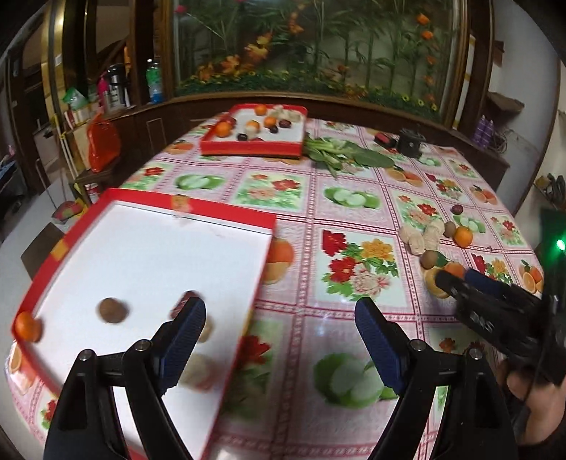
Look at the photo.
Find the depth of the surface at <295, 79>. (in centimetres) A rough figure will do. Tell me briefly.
Estimated at 109cm.
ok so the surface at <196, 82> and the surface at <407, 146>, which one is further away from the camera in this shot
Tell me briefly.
The surface at <196, 82> is further.
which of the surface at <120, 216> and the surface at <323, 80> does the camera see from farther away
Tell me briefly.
The surface at <323, 80> is the farther one.
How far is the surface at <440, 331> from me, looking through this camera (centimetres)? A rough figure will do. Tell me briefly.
Approximately 17cm.
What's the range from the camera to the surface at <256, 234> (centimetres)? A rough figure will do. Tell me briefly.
It's 25cm away.
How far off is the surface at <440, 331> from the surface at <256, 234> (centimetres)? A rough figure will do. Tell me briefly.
I'd say 23cm.
